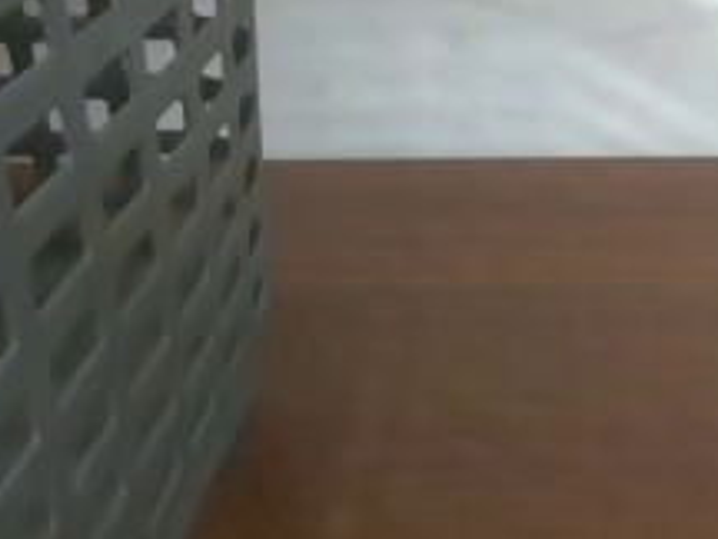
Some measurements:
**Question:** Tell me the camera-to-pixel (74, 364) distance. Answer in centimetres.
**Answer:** 25.8 cm

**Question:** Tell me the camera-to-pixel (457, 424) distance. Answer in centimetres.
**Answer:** 40.7 cm

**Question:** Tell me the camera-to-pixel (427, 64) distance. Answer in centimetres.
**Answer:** 62.1 cm

